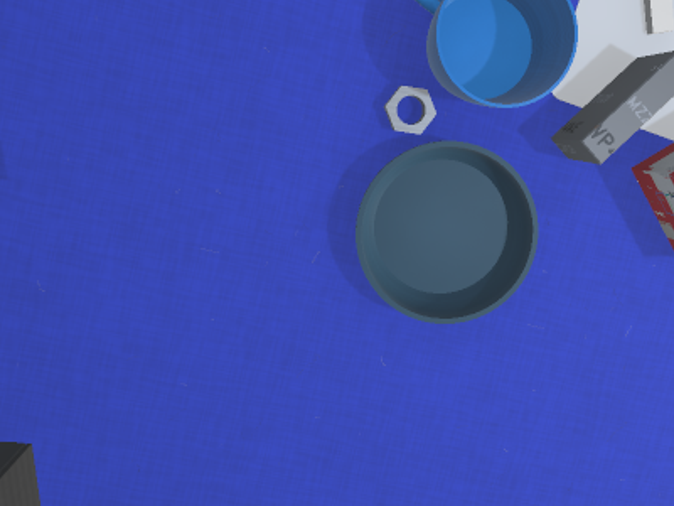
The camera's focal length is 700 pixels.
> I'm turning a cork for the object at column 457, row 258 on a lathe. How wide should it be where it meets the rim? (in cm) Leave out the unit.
9.7
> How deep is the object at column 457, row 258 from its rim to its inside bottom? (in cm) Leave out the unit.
2.4
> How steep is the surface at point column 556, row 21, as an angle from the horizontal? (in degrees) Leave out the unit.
87
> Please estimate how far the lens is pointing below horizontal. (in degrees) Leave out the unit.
79
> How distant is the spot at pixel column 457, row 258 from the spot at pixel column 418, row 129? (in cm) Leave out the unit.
8.2
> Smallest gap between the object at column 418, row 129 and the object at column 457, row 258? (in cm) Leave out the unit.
0.7
